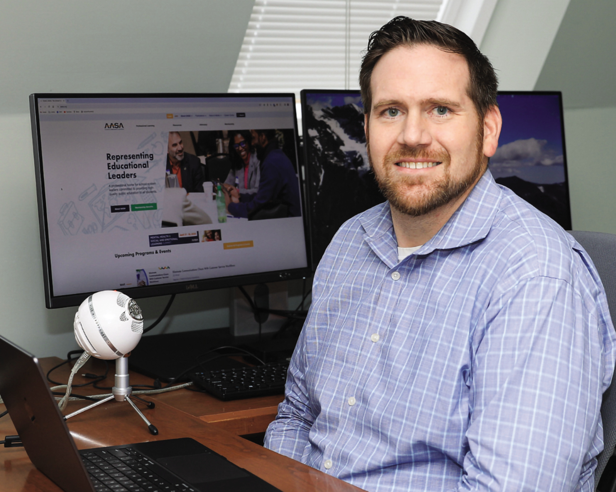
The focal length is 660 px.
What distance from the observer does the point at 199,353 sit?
1668 mm

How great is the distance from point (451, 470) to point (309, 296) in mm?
1113

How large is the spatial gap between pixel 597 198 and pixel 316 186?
4.61ft

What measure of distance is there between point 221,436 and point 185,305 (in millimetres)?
856

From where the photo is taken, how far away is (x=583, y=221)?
2.62 meters

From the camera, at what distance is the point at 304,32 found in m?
2.27

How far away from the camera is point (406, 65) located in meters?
1.18

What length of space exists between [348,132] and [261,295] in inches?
20.7

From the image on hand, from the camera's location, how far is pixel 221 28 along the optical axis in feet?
6.14

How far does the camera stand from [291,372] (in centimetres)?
137

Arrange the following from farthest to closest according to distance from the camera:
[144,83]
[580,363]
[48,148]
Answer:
[144,83] → [48,148] → [580,363]

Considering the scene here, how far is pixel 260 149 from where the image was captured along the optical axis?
69.2 inches

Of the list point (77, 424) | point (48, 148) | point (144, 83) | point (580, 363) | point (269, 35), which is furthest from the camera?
point (269, 35)

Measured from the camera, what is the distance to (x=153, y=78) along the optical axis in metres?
1.81

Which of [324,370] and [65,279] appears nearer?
[324,370]

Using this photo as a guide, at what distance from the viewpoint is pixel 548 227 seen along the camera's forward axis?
106 cm

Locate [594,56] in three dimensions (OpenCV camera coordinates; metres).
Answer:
(1.11, -0.73, 2.55)

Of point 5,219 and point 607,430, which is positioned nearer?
point 607,430

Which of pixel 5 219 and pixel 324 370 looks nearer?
pixel 324 370

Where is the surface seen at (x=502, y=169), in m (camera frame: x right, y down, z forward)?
(0.61, -0.24, 2.07)

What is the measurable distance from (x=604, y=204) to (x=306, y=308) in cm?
137

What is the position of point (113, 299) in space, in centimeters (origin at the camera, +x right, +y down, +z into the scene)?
(-34, 9, 115)

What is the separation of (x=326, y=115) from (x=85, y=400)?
98 centimetres
